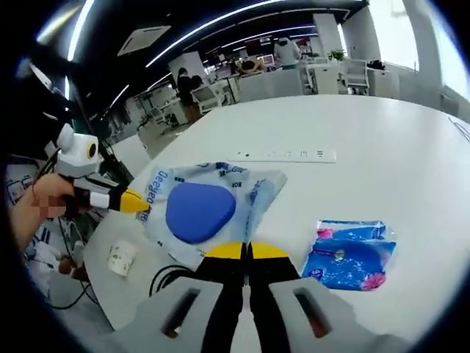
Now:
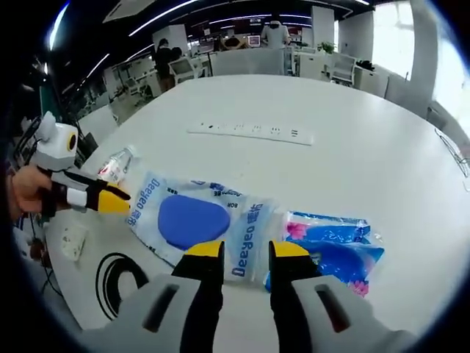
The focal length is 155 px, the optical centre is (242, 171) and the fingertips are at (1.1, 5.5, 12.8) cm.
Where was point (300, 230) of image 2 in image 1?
[328, 233]
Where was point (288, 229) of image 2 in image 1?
[318, 234]
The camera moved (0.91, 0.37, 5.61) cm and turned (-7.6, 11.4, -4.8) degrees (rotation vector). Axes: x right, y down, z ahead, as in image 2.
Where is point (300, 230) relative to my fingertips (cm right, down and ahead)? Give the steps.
In image 1: (328, 233)
Lens distortion: too large to triangulate
Depth ≈ 17.0 cm
Right of the camera ≈ 7.1 cm
Down from the camera ≈ 7.1 cm
From the fingertips = (right, down, depth) − fingertips = (7.1, 7.1, 17.0) − (1.1, 5.5, 12.8) = (6.0, 1.6, 4.2) cm
Between the fingers? no
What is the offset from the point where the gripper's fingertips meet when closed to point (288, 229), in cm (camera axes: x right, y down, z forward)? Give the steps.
In image 1: (318, 234)
Lens distortion: too large to triangulate
Depth ≈ 17.1 cm
Right of the camera ≈ 5.5 cm
Down from the camera ≈ 6.9 cm
From the fingertips = (right, down, depth) − fingertips = (5.5, 6.9, 17.1) − (1.1, 5.5, 12.8) = (4.4, 1.4, 4.3) cm
Between the fingers? no
